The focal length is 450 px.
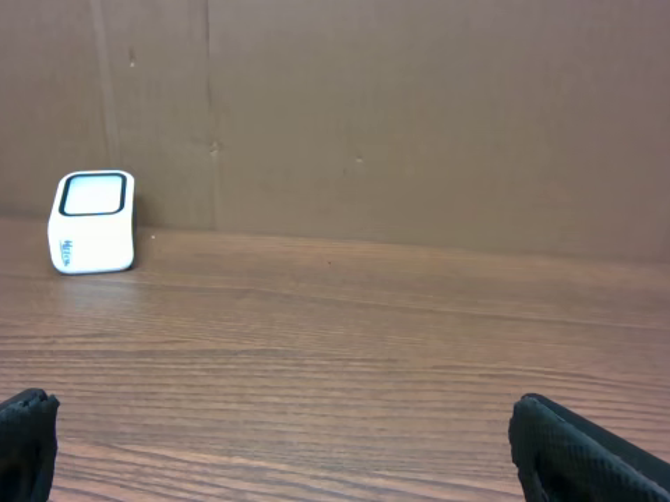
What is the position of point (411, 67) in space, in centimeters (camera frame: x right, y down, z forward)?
(8.8, -21.6, 54.1)

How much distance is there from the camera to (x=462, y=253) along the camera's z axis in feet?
2.069

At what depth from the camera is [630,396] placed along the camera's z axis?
39.3 centimetres

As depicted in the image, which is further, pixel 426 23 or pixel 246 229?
pixel 246 229

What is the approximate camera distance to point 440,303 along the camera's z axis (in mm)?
505

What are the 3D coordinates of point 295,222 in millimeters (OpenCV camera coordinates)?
(-57, -40, 630)

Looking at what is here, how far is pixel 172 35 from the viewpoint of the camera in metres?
0.529

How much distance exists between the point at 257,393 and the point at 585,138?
1.612 ft

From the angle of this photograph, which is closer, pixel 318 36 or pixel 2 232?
pixel 318 36

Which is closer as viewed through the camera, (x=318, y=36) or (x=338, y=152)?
(x=318, y=36)

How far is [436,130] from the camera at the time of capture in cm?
57.2

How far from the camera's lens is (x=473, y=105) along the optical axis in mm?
558

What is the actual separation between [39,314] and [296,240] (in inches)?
12.81

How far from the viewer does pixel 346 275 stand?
0.546m

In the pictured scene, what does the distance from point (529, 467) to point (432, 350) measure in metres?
0.341

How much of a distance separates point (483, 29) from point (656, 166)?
0.903 feet

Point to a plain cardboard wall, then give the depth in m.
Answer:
(411,112), 0.563 m

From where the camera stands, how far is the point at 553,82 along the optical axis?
545 millimetres
